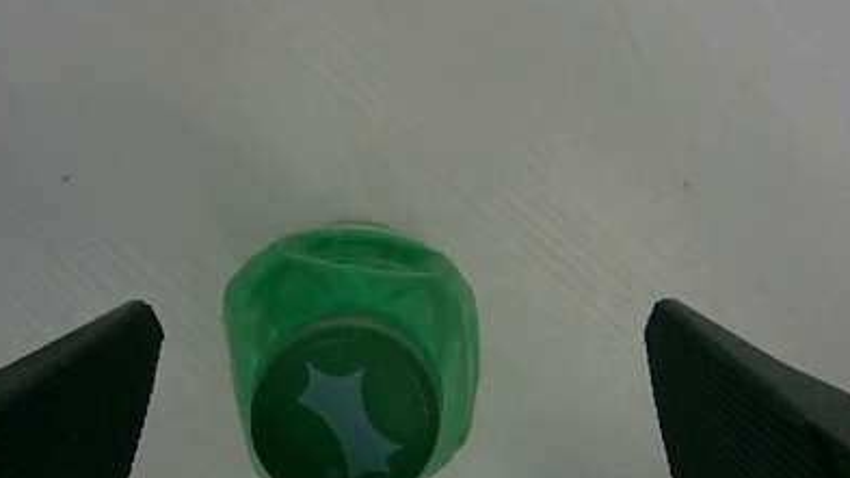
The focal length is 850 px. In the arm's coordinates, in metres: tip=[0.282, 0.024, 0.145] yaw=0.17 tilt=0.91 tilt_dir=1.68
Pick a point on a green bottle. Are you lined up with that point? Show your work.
Green bottle: at (353, 353)
Going straight down, the gripper lands at: (391, 366)
Error right in the picture ≈ -0.006 m
Error up in the picture ≈ 0.004 m
Picture right, in the arm's axes = (cos(yaw), sin(yaw)) = (cos(0.17), sin(0.17)) = (0.986, 0.169)
Picture up, in the arm's axes = (-sin(yaw), cos(yaw)) = (-0.169, 0.986)
Move = error right * picture right + error up * picture up = -0.006 * (0.986, 0.169) + 0.004 * (-0.169, 0.986) = (-0.007, 0.003) m
Goal = tip + move = (0.282, 0.024) + (-0.007, 0.003) = (0.275, 0.027) m
Length of the move = sqrt((-0.007)^2 + 0.003^2) = 0.008 m
Lined up (within 0.02 m)? 0.008 < 0.02, so yes
